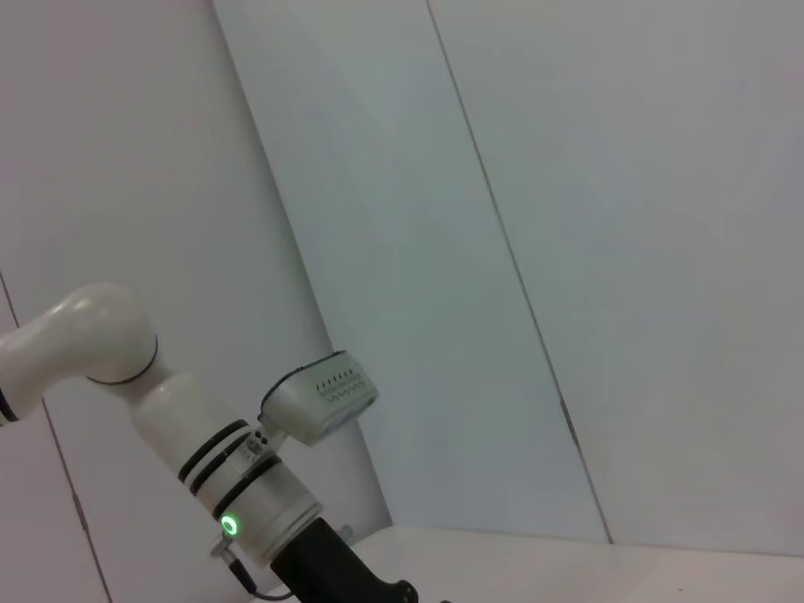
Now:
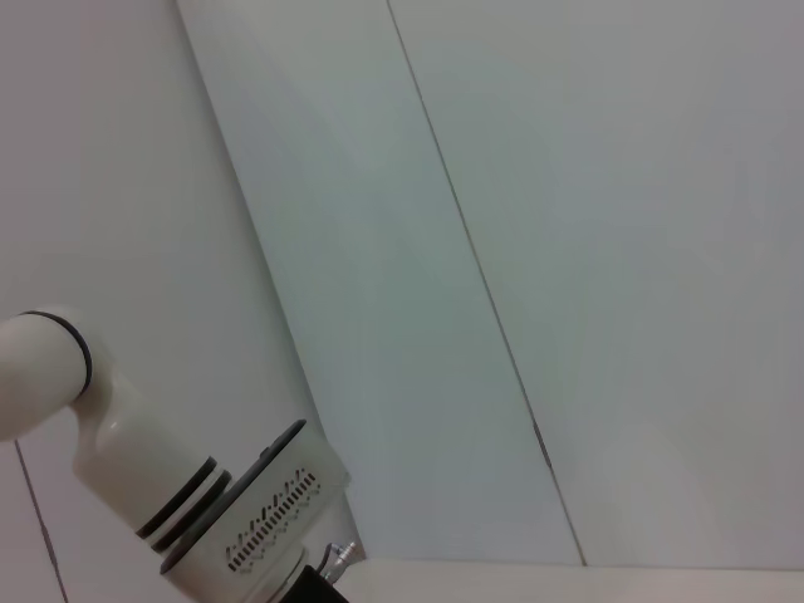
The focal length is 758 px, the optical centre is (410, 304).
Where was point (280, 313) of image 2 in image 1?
[305, 280]
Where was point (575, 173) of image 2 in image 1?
[609, 146]
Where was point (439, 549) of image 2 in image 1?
[463, 519]
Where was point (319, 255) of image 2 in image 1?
[344, 223]
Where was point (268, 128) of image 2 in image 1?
[291, 92]
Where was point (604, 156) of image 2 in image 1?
[640, 128]
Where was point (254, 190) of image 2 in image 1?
[278, 155]
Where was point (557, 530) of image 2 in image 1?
[582, 506]
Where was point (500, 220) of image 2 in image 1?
[529, 192]
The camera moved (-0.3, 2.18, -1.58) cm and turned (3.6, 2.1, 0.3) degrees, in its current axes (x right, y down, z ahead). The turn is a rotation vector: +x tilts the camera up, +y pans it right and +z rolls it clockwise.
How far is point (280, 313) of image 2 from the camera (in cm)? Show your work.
In image 1: (305, 280)
Lens distortion: small
Without the rotation = (305, 280) rotated by (-3.6, -2.1, -0.3) degrees = (277, 328)
Shift in y = 328 − 313 = 15 px
Pixels from centre = 328 − 304 = 24 px
Depth = (focal length × move down − pixels from centre × move ahead) ÷ shift = (758 × 2.18 − 24 × (-1.58)) ÷ 15 = (1652.44 − (-37.92)) ÷ 15 = 1690.36 ÷ 15 = 112.7 cm
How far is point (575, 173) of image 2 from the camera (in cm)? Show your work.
In image 1: (609, 146)
Lens distortion: small
Without the rotation = (609, 146) rotated by (-3.6, -2.1, -0.3) degrees = (577, 195)
Shift in y = 195 − 173 = 22 px
Pixels from centre = 195 − 304 = -109 px
Depth = (focal length × move down − pixels from centre × move ahead) ÷ shift = (758 × 2.18 − (-109) × (-1.58)) ÷ 22 = (1652.44 − 172.22) ÷ 22 = 1480.22 ÷ 22 = 67.3 cm
